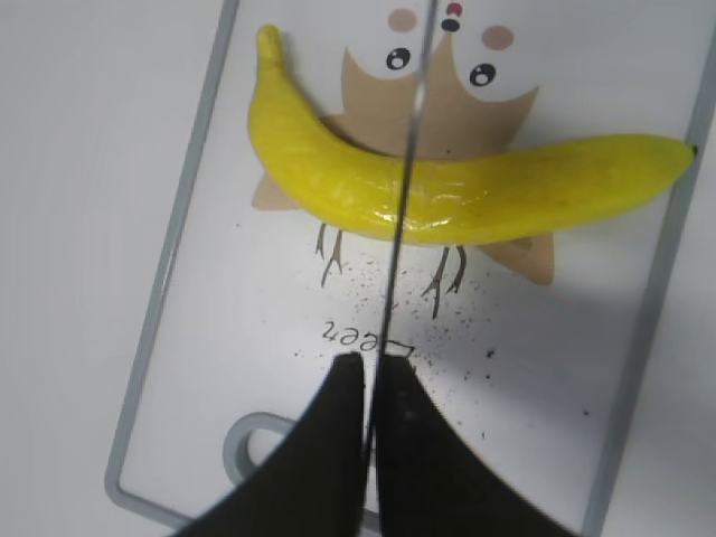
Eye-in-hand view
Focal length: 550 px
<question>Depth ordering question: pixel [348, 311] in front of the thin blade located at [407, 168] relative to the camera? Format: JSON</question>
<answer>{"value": false}</answer>
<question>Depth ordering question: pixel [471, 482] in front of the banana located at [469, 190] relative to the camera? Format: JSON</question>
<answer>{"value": true}</answer>
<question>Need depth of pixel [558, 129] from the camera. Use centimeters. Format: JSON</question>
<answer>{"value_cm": 23.6}</answer>
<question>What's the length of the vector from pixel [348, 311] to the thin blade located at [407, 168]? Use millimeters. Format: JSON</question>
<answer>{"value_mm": 76}</answer>
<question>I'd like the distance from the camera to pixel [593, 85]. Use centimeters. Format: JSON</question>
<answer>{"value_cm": 23.4}</answer>
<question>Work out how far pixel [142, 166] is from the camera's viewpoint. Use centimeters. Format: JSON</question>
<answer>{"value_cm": 27.7}</answer>
